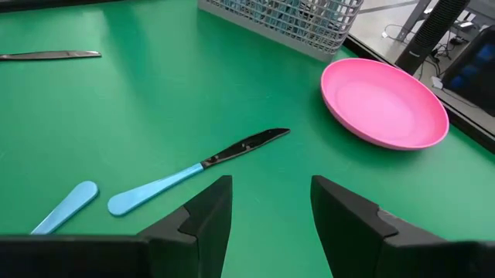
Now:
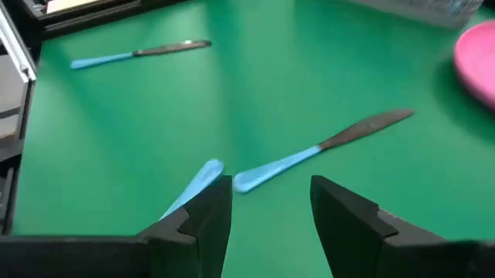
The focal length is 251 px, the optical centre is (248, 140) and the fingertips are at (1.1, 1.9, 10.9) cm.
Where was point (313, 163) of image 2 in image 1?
[197, 181]
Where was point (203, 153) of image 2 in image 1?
[75, 175]
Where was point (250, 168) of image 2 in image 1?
[129, 189]
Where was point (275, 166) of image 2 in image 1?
[156, 186]
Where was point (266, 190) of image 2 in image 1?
[144, 212]
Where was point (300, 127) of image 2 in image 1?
[185, 145]
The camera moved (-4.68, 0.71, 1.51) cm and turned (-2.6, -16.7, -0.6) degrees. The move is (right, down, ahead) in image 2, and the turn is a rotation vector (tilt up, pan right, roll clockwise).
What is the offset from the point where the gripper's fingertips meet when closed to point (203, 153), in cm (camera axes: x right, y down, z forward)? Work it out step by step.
Same point in image 1: (75, 175)
Lens distortion: small
Without the rotation = (75, 175) rotated by (2.6, 16.7, 0.6) degrees = (167, 158)
Disparity in x = 167 − 203 = -36 px
Pixels from centre = 167 − 248 = -81 px
Depth = (focal length × move right − pixels from centre × move ahead) / disparity = (251 × (-4.68) − (-81) × 1.51) / (-36) = (-1174.68 − (-122.31)) / (-36) = -1052.37 / (-36) = 29.2 cm
Right of the camera = (x − centre x) × depth / focal length = (203 − 248) × 29.2 / 251 = -5.2 cm
Down from the camera = (y − centre y) × depth / focal length = (153 − 140) × 29.2 / 251 = 1.5 cm
From the fingertips = (right, down, depth) − fingertips = (-5.2, 1.5, 29.2) − (1.1, 1.9, 10.9) = (-6.3, -0.4, 18.3) cm
Is that point where the fingertips would close? no
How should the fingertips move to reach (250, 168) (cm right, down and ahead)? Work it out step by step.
Same point in image 1: (129, 189)
Lens distortion: small
Without the rotation = (129, 189) rotated by (2.6, 16.7, 0.6) degrees = (210, 173)
Disparity in x = 210 − 250 = -40 px
Pixels from centre = 210 − 248 = -38 px
Depth = (focal length × move right − pixels from centre × move ahead) / disparity = (251 × (-4.68) − (-38) × 1.51) / (-40) = (-1174.68 − (-57.38)) / (-40) = -1117.3 / (-40) = 27.9 cm
Right of the camera = (x − centre x) × depth / focal length = (250 − 248) × 27.9 / 251 = 0.2 cm
Down from the camera = (y − centre y) × depth / focal length = (168 − 140) × 27.9 / 251 = 3.1 cm
From the fingertips = (right, down, depth) − fingertips = (0.2, 3.1, 27.9) − (1.1, 1.9, 10.9) = (-0.9, 1.2, 17.0) cm
Is that point where the fingertips would close? no
